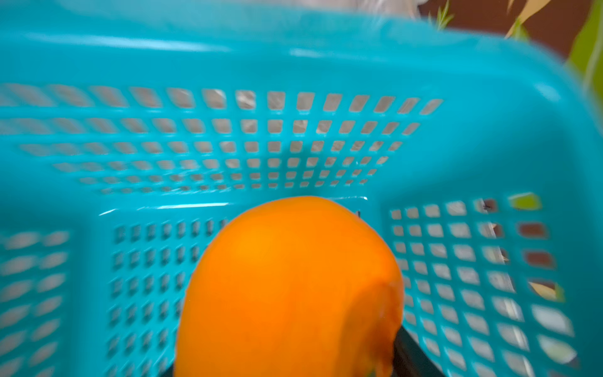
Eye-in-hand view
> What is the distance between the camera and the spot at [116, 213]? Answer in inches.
about 5.3 in
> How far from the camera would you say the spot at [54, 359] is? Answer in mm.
about 117 mm
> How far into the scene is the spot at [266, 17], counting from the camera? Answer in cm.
about 6.3 cm
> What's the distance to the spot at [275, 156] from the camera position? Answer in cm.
about 11.2 cm
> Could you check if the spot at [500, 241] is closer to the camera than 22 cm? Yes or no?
yes
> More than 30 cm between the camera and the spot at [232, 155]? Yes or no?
no
